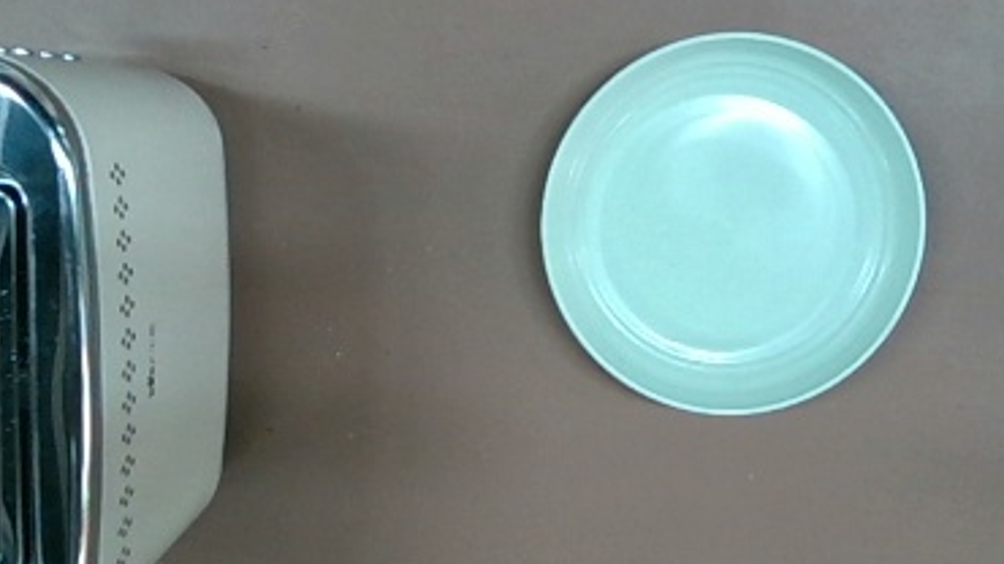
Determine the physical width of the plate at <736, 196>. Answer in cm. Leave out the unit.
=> 19.9
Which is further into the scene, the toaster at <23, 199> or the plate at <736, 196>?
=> plate
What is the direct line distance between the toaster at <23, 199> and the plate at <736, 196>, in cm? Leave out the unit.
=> 33.6
